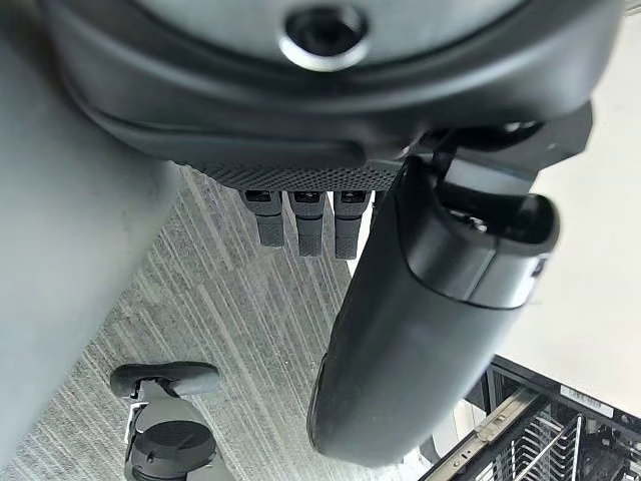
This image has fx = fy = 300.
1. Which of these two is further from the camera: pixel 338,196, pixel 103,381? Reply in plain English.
Pixel 103,381 is farther.
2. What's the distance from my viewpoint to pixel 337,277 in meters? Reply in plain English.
The camera is 0.764 metres from pixel 337,277.
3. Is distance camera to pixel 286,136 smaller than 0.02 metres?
No.
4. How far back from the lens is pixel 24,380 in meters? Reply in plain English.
About 0.063 metres.
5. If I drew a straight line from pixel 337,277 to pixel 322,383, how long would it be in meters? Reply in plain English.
Somewhere around 0.672 metres.
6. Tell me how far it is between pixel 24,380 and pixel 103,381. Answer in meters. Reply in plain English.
That's roughly 0.670 metres.
